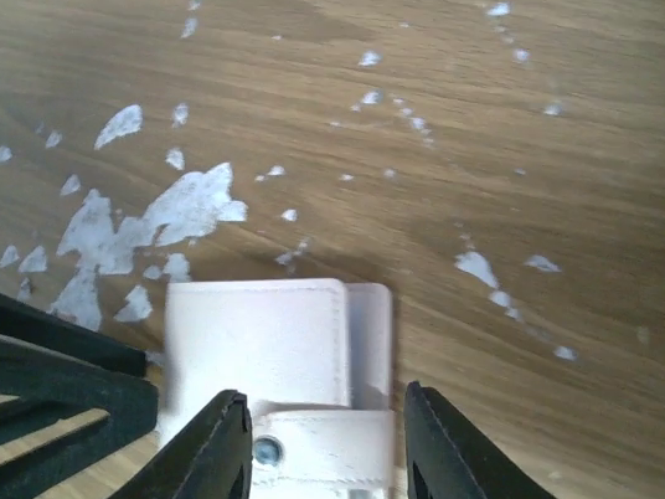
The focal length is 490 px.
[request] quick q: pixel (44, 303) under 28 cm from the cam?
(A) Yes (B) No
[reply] A
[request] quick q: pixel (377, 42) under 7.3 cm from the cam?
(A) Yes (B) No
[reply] B
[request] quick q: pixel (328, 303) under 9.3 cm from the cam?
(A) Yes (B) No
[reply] B
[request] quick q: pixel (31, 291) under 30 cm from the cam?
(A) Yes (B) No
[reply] A
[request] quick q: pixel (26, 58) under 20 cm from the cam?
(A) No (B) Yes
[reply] A
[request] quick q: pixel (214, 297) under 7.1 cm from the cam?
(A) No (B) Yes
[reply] A
